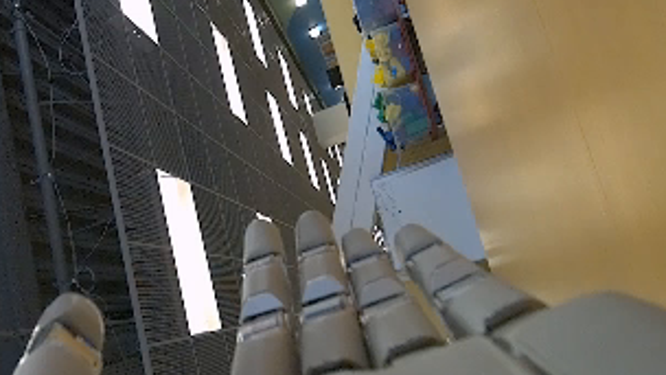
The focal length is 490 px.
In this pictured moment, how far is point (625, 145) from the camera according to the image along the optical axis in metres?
0.438

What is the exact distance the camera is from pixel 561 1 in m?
0.475

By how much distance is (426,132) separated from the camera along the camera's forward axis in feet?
16.149

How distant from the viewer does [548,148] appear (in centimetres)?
60.9

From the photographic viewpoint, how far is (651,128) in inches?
15.50

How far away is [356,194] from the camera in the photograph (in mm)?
5219

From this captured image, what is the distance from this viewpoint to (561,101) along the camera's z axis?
536 millimetres

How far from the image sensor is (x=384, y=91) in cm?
508.5
